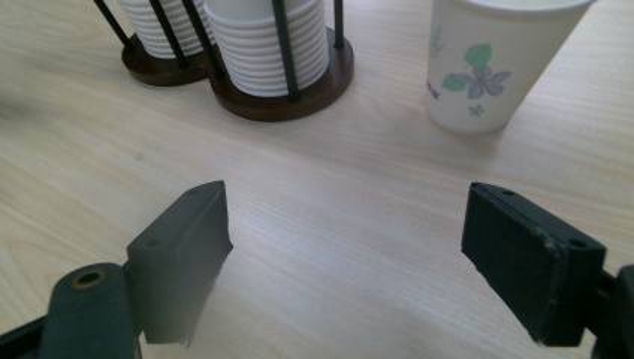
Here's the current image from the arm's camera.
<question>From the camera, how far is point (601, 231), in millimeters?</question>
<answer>151 mm</answer>
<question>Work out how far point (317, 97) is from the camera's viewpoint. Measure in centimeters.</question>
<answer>21.1 cm</answer>
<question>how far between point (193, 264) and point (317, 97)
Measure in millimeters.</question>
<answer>158 mm</answer>
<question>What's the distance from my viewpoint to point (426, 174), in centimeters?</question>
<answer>18.1 cm</answer>
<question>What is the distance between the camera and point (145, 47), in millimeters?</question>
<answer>262 mm</answer>
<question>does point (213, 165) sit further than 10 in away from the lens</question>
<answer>No</answer>
